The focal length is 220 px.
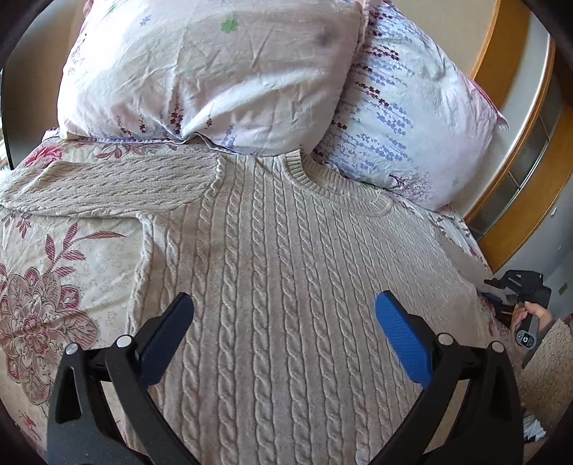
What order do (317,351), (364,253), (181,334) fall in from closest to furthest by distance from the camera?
1. (181,334)
2. (317,351)
3. (364,253)

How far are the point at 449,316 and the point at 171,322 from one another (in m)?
0.334

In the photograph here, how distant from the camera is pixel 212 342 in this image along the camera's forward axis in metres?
0.138

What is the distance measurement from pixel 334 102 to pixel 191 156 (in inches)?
9.20

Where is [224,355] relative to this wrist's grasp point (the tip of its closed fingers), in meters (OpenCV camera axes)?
(-0.043, 0.052, 0.005)

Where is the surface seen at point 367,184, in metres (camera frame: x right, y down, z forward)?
(0.169, -0.100, 0.422)

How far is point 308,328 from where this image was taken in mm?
172

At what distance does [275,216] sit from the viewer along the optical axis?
26.0 centimetres

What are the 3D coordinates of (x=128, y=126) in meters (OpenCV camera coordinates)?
(-0.243, -0.166, 0.246)

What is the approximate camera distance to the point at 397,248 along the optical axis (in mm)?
301

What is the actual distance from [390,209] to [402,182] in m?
0.079

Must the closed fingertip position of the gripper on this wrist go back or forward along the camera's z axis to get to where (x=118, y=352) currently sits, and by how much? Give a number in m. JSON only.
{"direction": "back", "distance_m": 0.078}

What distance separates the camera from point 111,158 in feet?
0.782

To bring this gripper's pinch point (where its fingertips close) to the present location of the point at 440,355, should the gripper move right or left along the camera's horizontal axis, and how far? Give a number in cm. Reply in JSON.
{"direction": "right", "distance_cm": 5.4}

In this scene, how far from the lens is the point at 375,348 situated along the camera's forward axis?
0.174 metres

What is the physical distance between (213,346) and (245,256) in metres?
0.089

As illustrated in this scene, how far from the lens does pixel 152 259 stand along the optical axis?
0.511ft

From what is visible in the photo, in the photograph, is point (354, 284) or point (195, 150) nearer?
point (354, 284)

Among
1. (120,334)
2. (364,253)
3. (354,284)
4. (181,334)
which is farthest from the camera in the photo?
(364,253)

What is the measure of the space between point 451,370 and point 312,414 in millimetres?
122

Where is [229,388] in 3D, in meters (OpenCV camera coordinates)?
(-0.038, 0.106, 0.120)

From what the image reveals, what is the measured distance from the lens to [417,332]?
67 mm

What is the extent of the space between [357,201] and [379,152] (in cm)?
10.4

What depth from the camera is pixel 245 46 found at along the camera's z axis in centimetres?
20.5

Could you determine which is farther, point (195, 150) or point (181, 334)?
point (195, 150)

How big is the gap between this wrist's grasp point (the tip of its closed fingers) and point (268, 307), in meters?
0.053

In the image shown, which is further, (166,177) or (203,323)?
(166,177)
